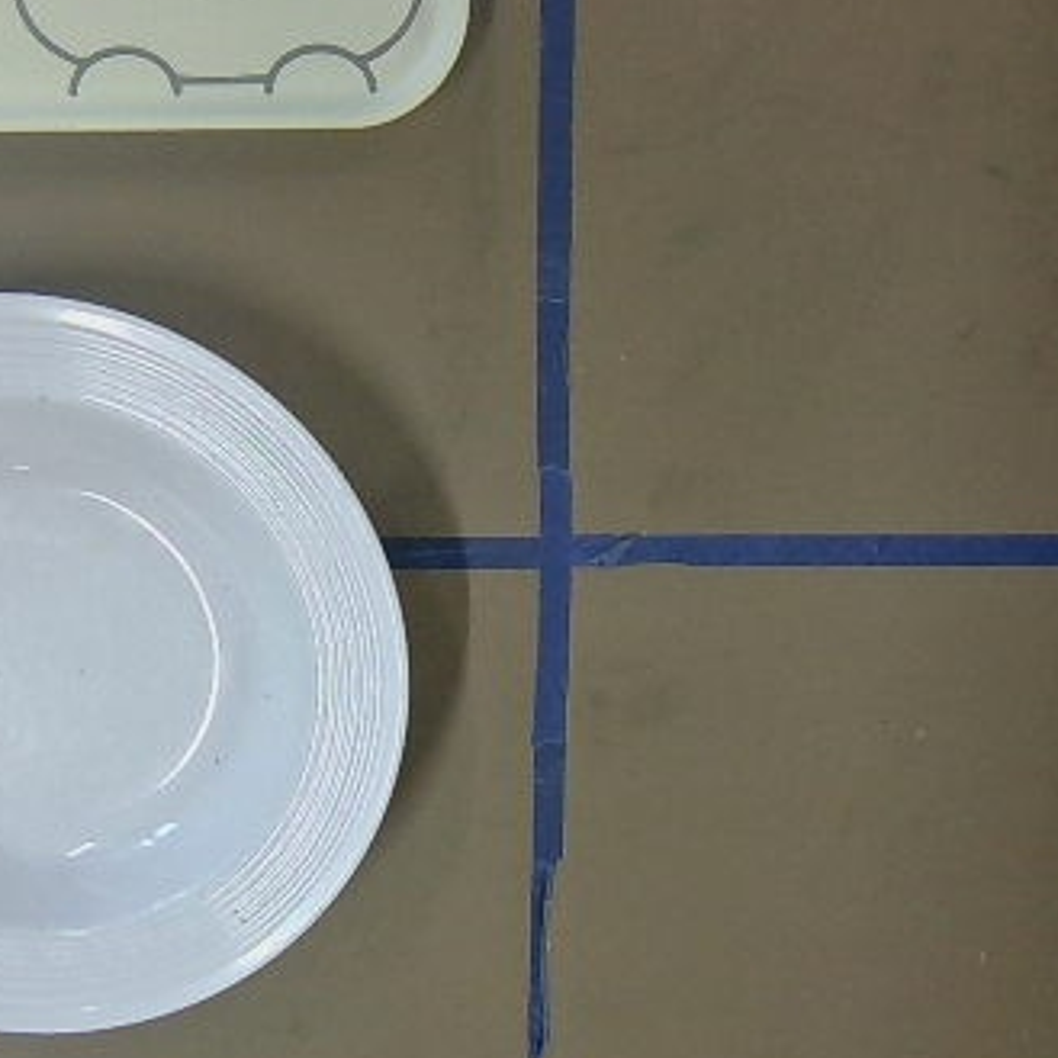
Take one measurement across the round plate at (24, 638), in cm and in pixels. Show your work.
Real span ≈ 22.2 cm
Edges: (22, 297), (22, 1030)
Span in pixels = 1030 − 297 = 733 px
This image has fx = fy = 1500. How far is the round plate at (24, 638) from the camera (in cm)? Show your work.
Distance from the camera = focal length × real span / span in pixels = 1500 × 22.2 / 733 = 45.4 cm
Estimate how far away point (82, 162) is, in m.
0.435
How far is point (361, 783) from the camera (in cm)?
45.0
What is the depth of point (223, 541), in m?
0.445
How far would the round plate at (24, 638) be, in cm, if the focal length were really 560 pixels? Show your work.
Distance from the camera = focal length × real span / span in pixels = 560 × 22.2 / 733 = 17.0 cm
